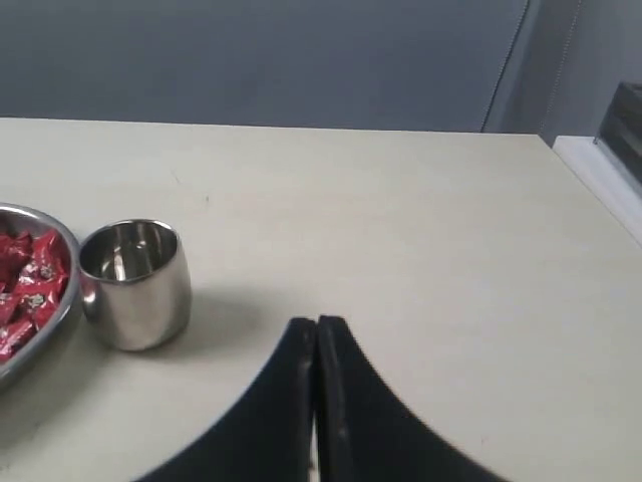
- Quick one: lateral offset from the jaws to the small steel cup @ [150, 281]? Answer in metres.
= left by 0.107
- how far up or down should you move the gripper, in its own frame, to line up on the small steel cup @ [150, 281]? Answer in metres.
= down by 0.079
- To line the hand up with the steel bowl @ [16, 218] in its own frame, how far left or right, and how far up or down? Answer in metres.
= left by 0.256, down by 0.077
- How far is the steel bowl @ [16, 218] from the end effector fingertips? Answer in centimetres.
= 40.4
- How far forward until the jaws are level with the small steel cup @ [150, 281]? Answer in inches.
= 7.4
